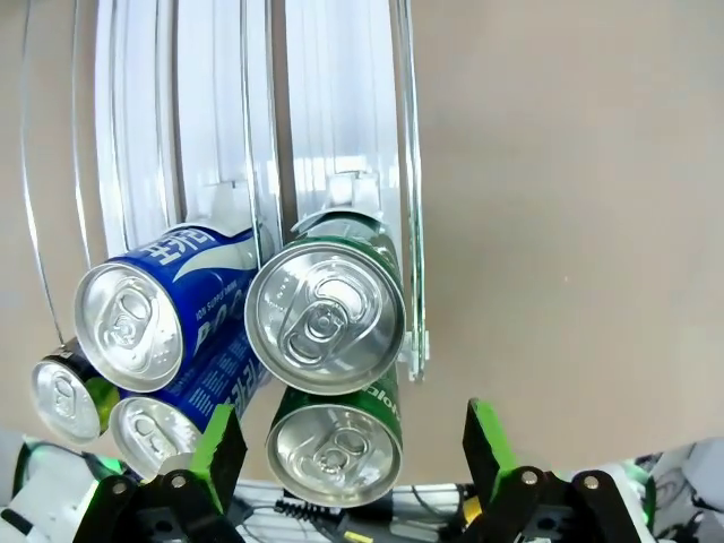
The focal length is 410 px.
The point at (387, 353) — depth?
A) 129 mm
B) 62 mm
A

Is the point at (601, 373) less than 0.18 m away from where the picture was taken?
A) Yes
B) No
B

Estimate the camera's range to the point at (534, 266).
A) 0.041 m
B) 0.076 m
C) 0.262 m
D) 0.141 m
C

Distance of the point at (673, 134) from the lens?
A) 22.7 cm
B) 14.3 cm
A

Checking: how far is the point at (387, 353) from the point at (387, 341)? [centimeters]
0.4 cm.

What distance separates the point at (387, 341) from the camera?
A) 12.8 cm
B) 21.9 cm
A

